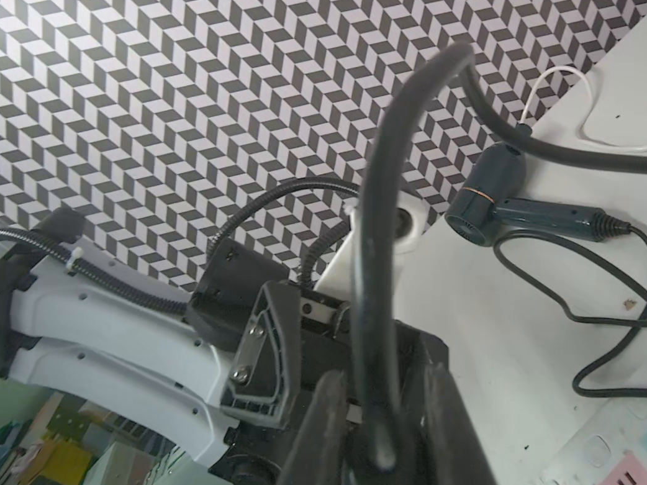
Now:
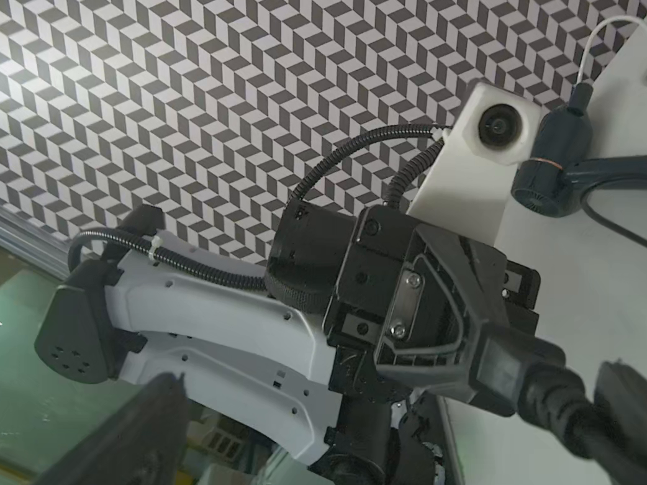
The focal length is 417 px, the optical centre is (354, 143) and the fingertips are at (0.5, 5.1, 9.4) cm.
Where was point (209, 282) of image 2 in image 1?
[126, 300]
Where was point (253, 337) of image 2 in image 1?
[160, 356]
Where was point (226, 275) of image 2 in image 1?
[145, 296]
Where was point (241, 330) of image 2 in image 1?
[149, 348]
